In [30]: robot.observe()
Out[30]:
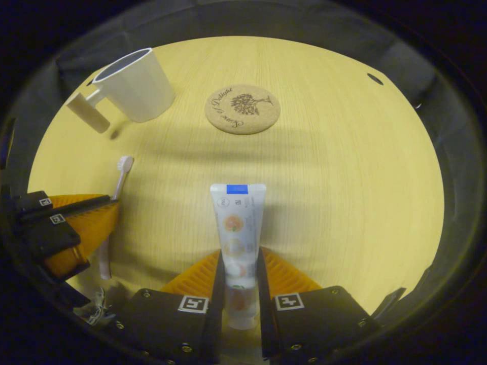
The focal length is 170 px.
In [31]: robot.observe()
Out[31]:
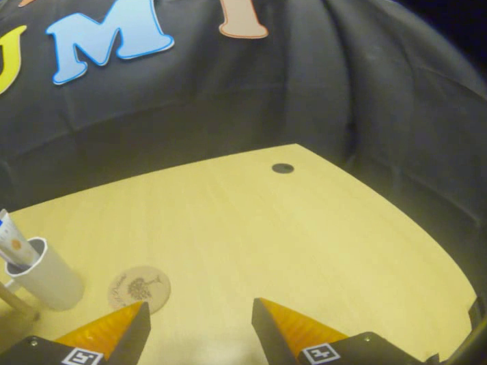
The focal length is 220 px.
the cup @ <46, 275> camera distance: 15 centimeters.
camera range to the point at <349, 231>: 32 centimeters.
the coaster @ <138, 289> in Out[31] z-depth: 22 centimeters.
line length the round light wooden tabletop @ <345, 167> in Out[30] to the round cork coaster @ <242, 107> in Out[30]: 14 centimeters.
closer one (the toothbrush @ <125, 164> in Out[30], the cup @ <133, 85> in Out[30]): The cup.
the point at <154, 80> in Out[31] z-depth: 46 centimeters.
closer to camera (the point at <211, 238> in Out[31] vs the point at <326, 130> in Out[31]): The point at <211, 238> in Out[31].
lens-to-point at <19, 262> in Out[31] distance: 13 centimeters.
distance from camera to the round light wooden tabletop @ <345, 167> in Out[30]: 16 centimeters.
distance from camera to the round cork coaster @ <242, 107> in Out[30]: 17 centimeters.
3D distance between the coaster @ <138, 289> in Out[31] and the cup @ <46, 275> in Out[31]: 12 centimeters.
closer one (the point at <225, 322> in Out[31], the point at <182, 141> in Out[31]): The point at <225, 322> in Out[31].
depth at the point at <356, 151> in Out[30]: 16 centimeters.
